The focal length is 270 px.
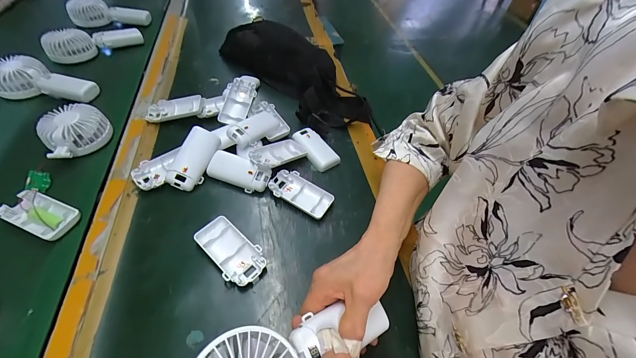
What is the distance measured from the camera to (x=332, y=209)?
1.290 feet

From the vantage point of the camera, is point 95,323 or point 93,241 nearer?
point 95,323

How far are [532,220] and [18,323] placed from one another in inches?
19.69

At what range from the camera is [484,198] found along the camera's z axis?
9.22 inches

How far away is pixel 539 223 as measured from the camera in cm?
19.5

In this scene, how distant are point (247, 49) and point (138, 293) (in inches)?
20.97

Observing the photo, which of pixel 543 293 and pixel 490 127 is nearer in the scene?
pixel 543 293

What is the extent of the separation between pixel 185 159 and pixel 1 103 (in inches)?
17.37

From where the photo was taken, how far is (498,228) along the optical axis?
21.1cm

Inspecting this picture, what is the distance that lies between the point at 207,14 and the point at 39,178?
0.814 meters

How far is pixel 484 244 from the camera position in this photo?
0.223m

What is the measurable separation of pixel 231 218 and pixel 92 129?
28.1 cm

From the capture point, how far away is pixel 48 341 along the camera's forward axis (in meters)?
0.274

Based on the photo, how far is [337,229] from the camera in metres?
0.375

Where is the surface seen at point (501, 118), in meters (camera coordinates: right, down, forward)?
(0.149, -0.049, 0.216)

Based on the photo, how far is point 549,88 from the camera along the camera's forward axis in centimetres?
19.8

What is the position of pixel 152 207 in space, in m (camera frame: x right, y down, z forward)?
(-0.230, 0.040, 0.373)

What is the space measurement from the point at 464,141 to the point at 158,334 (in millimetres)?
379

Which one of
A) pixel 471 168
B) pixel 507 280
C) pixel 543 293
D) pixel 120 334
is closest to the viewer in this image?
pixel 543 293

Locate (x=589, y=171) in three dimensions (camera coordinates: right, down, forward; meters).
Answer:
(0.177, -0.005, 0.174)

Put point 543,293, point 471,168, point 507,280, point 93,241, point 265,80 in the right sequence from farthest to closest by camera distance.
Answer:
point 265,80, point 93,241, point 471,168, point 507,280, point 543,293

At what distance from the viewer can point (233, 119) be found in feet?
1.617

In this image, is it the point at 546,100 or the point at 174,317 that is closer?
the point at 546,100
